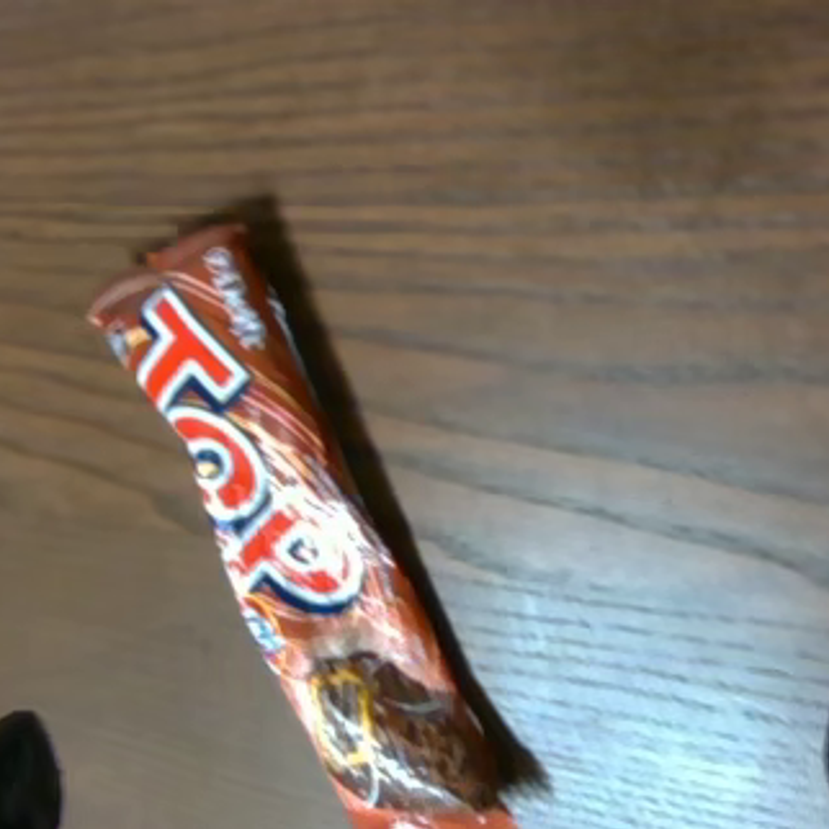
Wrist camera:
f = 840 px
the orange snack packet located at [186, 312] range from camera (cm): 20
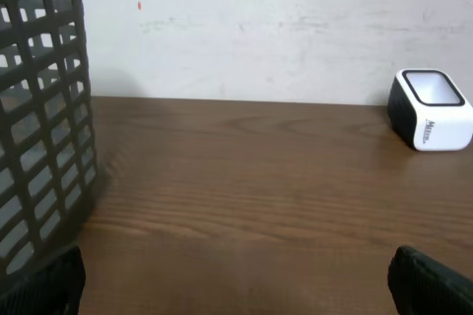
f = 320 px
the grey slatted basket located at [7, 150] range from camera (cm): 20
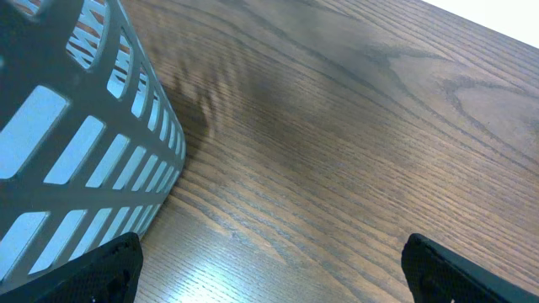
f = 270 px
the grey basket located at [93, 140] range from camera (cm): 10
